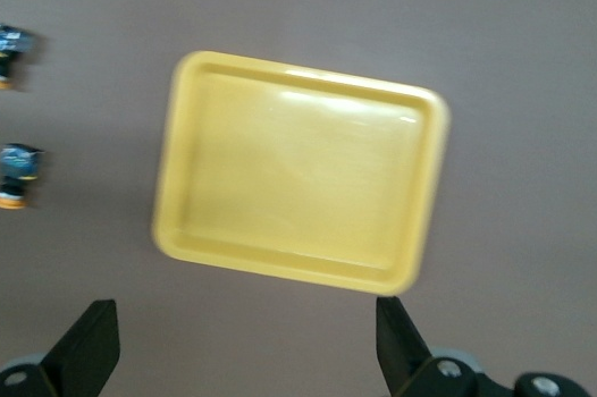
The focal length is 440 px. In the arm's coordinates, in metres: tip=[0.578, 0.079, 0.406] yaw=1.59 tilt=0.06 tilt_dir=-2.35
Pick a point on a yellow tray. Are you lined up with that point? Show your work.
Yellow tray: pixel (300, 171)
Going straight down, the gripper lands at: (278, 169)
Gap right in the picture ~ 0.028 m
Gap up in the picture ~ -0.004 m
Picture right, in the arm's axes = (cos(yaw), sin(yaw)) = (cos(1.59), sin(1.59)) = (-0.019, 1.000)
Picture up, in the arm's axes = (-sin(yaw), cos(yaw)) = (-1.000, -0.019)
Move = gap right * picture right + gap up * picture up = 0.028 * (-0.019, 1.000) + (-0.004) * (-1.000, -0.019) = (0.003, 0.028) m
New position = tip + move = (0.578, 0.079) + (0.003, 0.028) = (0.581, 0.107) m
Distance to move = sqrt(0.003**2 + 0.028**2) = 0.028 m
Lined up (within 0.02 m)? 0.028 >= 0.02, so no
